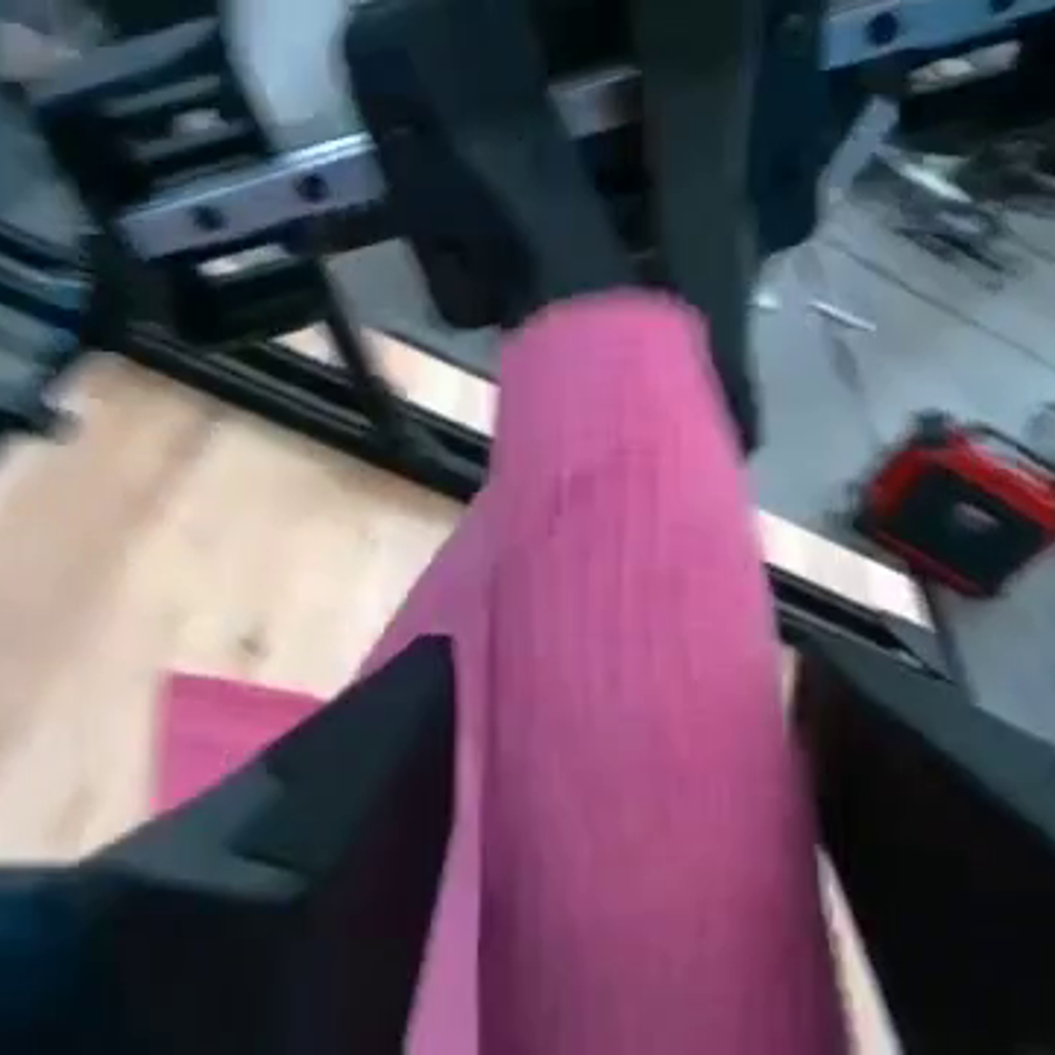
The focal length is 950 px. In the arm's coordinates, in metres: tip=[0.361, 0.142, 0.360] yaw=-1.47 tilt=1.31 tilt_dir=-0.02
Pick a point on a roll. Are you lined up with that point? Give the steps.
Roll: pixel (619, 528)
Going straight down, the gripper lands at: (635, 682)
Offset right in the picture ≈ -0.012 m
Offset up in the picture ≈ -0.002 m
Picture right, in the arm's axes = (cos(yaw), sin(yaw)) = (cos(-1.47), sin(-1.47)) = (0.101, -0.995)
Picture up, in the arm's axes = (-sin(yaw), cos(yaw)) = (0.995, 0.101)
Move = offset right * picture right + offset up * picture up = -0.012 * (0.101, -0.995) + (-0.002) * (0.995, 0.101) = (-0.003, 0.012) m
Target = tip + move = (0.361, 0.142) + (-0.003, 0.012) = (0.358, 0.154) m
Length of the move = sqrt((-0.003)^2 + 0.012^2) = 0.012 m
Lined up (within 0.02 m)? 0.012 < 0.02, so yes
